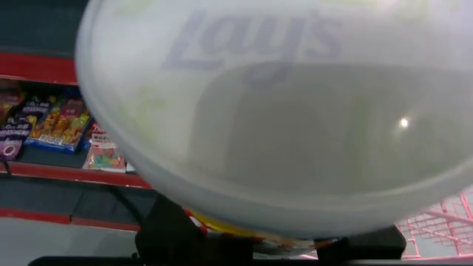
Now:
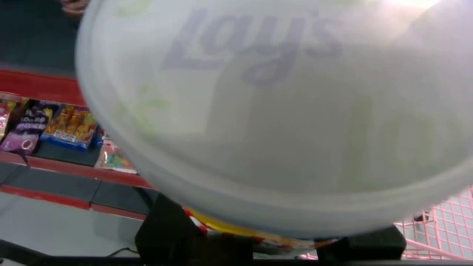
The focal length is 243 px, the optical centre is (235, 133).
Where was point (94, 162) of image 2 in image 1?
[81, 164]
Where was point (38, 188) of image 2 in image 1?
[13, 205]
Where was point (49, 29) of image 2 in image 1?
[54, 23]
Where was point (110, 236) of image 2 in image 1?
[92, 250]
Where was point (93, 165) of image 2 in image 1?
[80, 167]
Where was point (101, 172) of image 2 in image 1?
[89, 173]
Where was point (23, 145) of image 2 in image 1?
[5, 151]
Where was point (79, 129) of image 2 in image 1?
[66, 133]
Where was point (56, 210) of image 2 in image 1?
[32, 227]
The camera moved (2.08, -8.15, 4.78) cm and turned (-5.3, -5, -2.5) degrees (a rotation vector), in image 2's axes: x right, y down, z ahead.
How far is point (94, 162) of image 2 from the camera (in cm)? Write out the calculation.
Match in image 1: (81, 164)
Lens distortion: small
Without the rotation = (81, 164) rotated by (5.3, 5, 2.5) degrees = (109, 134)
Shift in y = 134 - 162 = -28 px
Pixels from centre = 134 - 133 = 1 px
Depth = (focal length · move down - pixels from centre · move ahead) / shift = (243 · (-8.15) - 1 · 4.78) / (-28) = (-1980.45 - 4.78) / (-28) = -1985.23 / (-28) = 70.9 cm
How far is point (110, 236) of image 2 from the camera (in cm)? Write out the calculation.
Match in image 1: (92, 250)
Lens distortion: small
Without the rotation = (92, 250) rotated by (5.3, 5, 2.5) degrees = (120, 214)
Shift in y = 214 - 236 = -22 px
Pixels from centre = 214 - 133 = 81 px
Depth = (focal length · move down - pixels from centre · move ahead) / shift = (243 · (-8.15) - 81 · 4.78) / (-22) = (-1980.45 - 387.18) / (-22) = -2367.63 / (-22) = 107.6 cm
